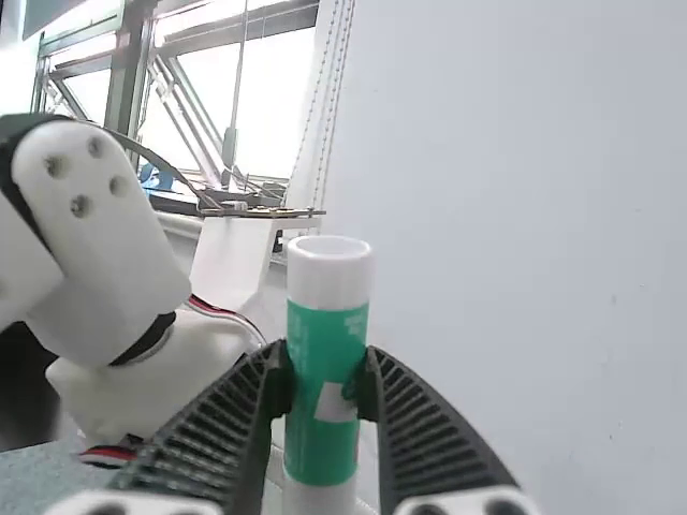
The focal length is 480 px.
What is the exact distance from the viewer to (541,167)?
45.5 cm

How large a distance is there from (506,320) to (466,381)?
75 mm

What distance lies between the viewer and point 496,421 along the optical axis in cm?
45.8

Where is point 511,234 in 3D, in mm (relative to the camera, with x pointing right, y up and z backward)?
(152, 23, -466)

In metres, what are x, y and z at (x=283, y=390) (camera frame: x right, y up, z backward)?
(-0.017, -0.032, -0.118)

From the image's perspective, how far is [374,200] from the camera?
0.583m

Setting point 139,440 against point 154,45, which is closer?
point 139,440

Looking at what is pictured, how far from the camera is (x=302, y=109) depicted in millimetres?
678

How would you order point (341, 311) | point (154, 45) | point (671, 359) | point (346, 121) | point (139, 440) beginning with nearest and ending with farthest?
point (341, 311)
point (139, 440)
point (671, 359)
point (346, 121)
point (154, 45)

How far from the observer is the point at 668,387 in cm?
37.0

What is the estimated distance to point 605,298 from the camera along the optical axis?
0.405 meters

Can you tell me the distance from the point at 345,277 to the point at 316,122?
577 millimetres

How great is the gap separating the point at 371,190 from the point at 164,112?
2.681 ft

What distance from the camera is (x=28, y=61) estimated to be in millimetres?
1612

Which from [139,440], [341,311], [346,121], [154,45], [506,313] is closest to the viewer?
[341,311]

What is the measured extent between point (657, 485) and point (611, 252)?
18.3 centimetres

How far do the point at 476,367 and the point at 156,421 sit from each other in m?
0.374

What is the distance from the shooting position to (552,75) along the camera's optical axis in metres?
0.458

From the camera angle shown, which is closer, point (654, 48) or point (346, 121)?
point (654, 48)

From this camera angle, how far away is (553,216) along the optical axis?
0.442m

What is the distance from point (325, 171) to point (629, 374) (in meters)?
0.416

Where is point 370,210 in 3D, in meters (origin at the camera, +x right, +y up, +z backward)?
(0.021, 0.057, -0.585)

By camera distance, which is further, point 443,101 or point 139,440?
point 443,101
